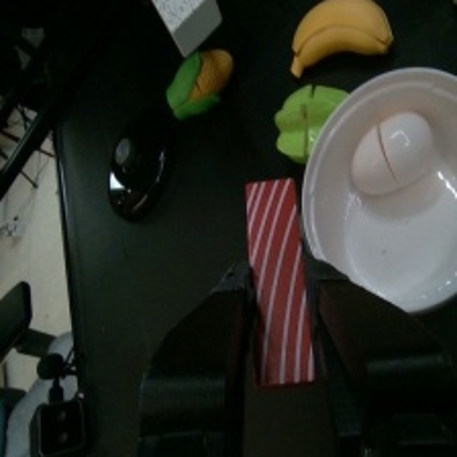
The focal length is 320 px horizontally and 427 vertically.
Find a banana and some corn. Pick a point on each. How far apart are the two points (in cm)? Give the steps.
Banana: pixel (339, 27), depth ≈ 27.2 cm
Corn: pixel (200, 80), depth ≈ 34.6 cm
Difference across the image ≈ 13.2 cm
Depth difference = 34.6 − 27.2 = 7.4 cm
Straight-line distance = √(difference across the image² + depth difference²) = √(13.2² + 7.4²) = 15.1 cm
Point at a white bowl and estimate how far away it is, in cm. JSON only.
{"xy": [431, 223], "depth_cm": 21.7}
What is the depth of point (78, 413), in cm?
35.4
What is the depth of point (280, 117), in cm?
26.5
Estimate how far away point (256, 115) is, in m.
0.331
